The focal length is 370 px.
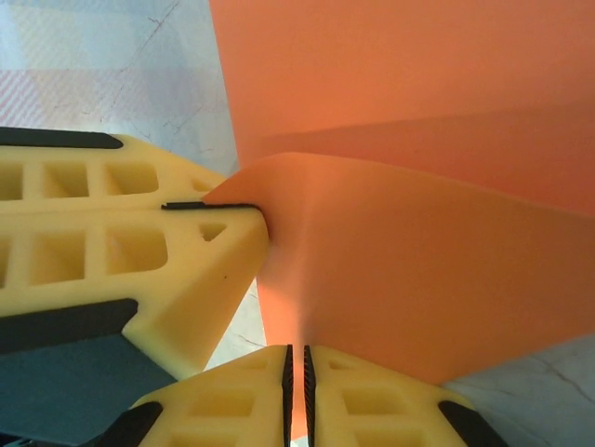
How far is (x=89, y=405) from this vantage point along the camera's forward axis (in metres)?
0.07

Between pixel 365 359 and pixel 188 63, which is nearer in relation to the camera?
pixel 365 359

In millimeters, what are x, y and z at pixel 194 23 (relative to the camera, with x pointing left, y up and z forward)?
(25, 51, 92)

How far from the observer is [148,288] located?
61 mm

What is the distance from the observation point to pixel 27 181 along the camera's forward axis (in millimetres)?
69

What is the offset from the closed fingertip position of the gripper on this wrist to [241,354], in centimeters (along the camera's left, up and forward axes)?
(1.9, -0.9, 3.2)

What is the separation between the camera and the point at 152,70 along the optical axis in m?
0.12

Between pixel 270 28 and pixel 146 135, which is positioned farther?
pixel 146 135

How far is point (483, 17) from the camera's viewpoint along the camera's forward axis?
0.153ft

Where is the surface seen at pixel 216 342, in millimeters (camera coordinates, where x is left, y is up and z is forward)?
(17, -26, 80)

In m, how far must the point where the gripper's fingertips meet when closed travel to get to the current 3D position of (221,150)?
0.06

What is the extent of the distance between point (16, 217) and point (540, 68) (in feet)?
0.27

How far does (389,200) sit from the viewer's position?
0.205 feet

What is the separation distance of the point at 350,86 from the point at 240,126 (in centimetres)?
3.4

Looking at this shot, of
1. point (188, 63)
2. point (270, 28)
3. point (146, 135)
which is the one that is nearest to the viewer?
point (270, 28)

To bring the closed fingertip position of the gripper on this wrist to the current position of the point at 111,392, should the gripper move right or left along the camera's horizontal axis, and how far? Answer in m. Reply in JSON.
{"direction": "left", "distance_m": 0.035}

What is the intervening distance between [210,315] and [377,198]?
0.04 m

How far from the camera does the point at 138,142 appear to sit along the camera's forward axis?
0.279 feet

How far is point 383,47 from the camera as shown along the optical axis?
5.8cm

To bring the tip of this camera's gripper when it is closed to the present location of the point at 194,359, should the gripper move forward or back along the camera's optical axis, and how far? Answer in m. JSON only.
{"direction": "back", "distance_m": 0.020}

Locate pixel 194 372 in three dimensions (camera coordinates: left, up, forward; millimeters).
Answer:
(20, -31, 75)

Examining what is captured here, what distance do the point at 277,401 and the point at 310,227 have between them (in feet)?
0.11

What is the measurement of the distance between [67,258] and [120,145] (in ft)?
0.10

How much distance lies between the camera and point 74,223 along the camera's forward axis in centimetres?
6.5

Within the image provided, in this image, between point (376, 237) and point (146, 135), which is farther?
point (146, 135)

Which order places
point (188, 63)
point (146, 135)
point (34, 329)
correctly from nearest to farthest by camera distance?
point (34, 329) < point (188, 63) < point (146, 135)
